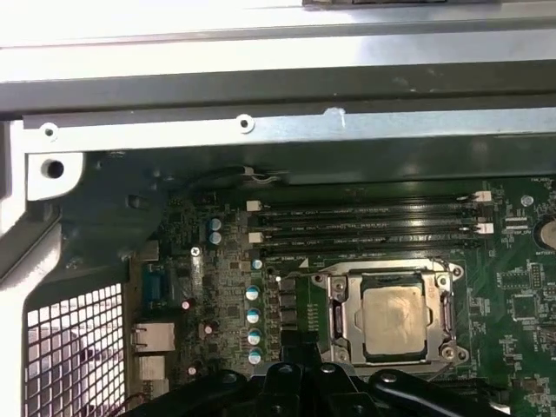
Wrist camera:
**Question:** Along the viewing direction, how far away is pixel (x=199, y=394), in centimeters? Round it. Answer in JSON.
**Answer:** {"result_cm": 10}

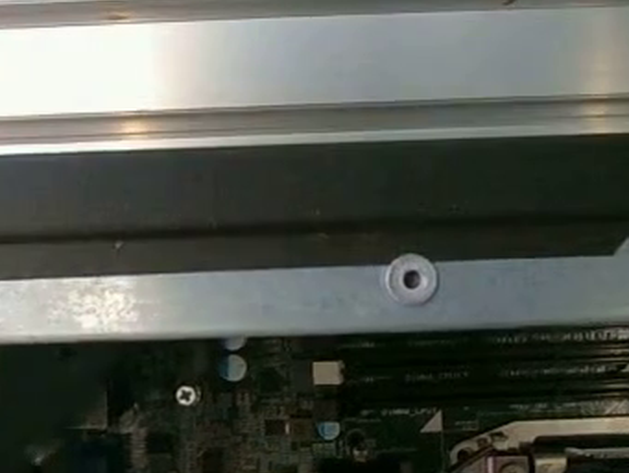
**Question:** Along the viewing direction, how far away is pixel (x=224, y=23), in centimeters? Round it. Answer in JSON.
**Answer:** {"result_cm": 25}

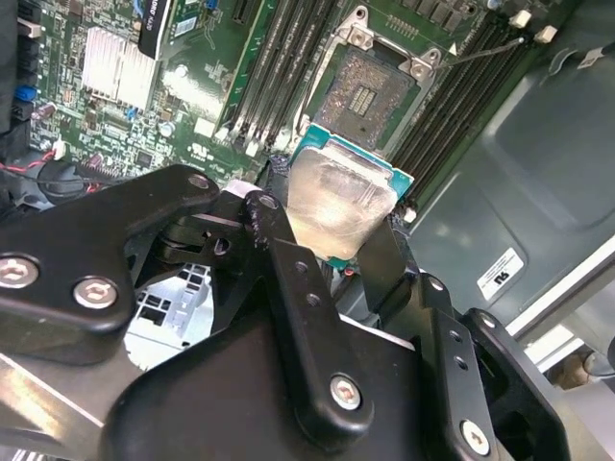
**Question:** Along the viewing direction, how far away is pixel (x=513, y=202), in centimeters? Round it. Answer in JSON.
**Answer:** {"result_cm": 23}

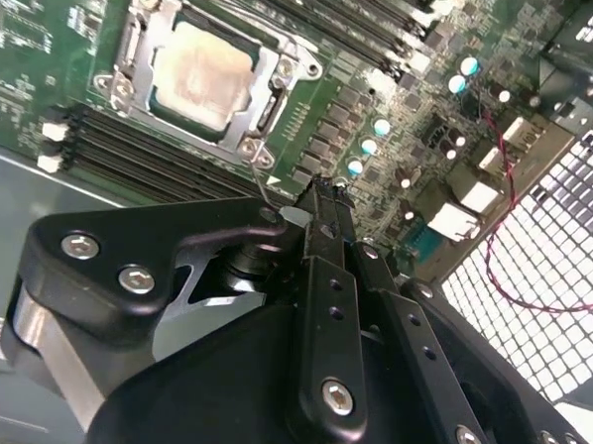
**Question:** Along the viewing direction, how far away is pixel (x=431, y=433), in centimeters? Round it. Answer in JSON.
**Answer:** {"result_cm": 6}

